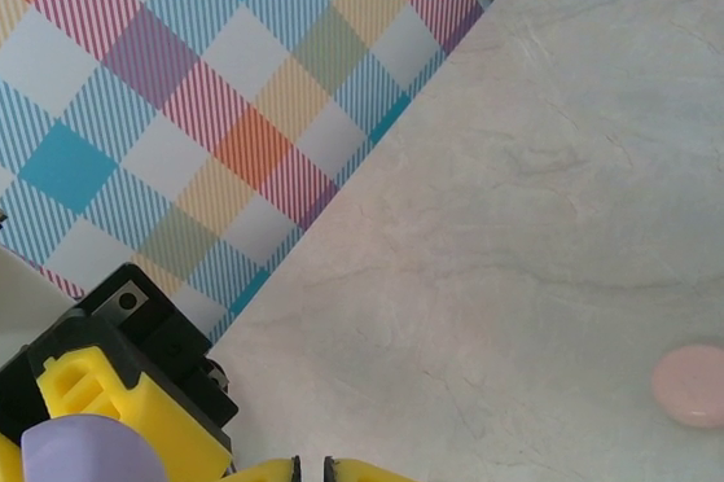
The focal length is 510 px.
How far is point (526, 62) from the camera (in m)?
0.58
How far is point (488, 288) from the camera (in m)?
0.46
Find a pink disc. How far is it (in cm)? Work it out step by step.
Pixel: (692, 386)
Endpoints: (687, 345), (687, 425)
Size in pixels = 425 − 345 = 80 px
Physical size ≈ 4.8 cm
Depth = focal length × physical size / size in pixels = 510 × 4.8 / 80 = 30.6 cm
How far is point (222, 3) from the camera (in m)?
0.64
